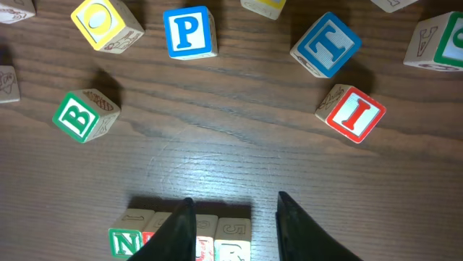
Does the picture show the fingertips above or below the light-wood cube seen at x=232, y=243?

The fingertips appear above the light-wood cube seen at x=232, y=243 in the picture.

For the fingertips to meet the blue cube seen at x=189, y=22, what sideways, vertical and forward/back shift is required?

Measured from the fingertips in the gripper frame, the blue cube seen at x=189, y=22 lies 2.7 centimetres left, 7.1 centimetres up and 9.6 centimetres forward.

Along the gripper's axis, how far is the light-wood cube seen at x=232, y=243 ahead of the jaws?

The gripper's remaining advance to be level with the light-wood cube seen at x=232, y=243 is 6.1 centimetres.

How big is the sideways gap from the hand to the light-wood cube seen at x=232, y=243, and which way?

Measured sideways from the fingers, the position of the light-wood cube seen at x=232, y=243 is 0.2 centimetres right.

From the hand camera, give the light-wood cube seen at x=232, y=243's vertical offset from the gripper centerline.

The gripper's vertical error to the light-wood cube seen at x=232, y=243, expressed in its own frame, is 9.0 centimetres down.

